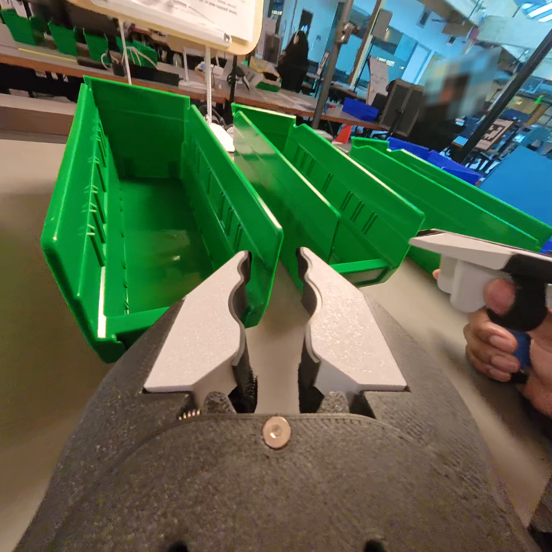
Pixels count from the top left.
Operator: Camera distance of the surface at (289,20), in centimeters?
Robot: It's about 482.9 centimeters away.
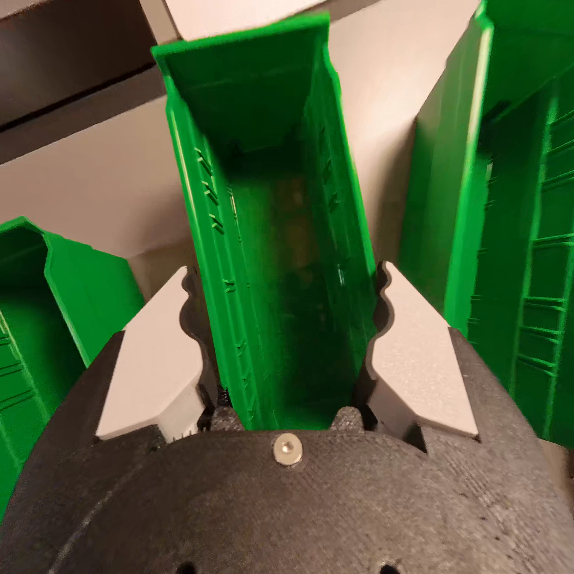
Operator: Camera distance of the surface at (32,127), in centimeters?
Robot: It's about 24.2 centimeters away.
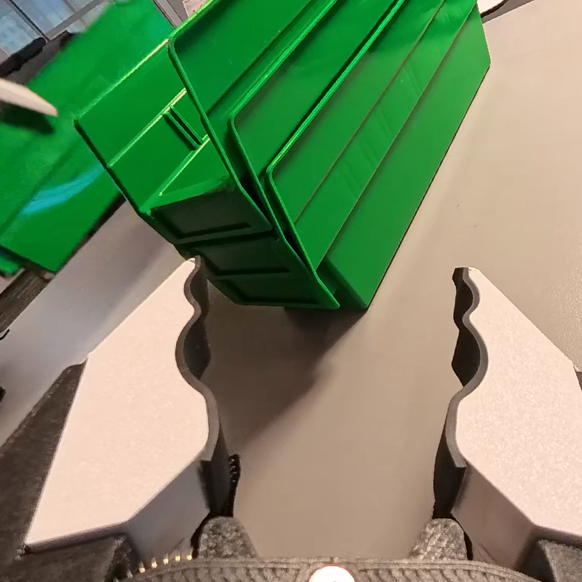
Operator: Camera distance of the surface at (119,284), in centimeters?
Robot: It's about 58.1 centimeters away.
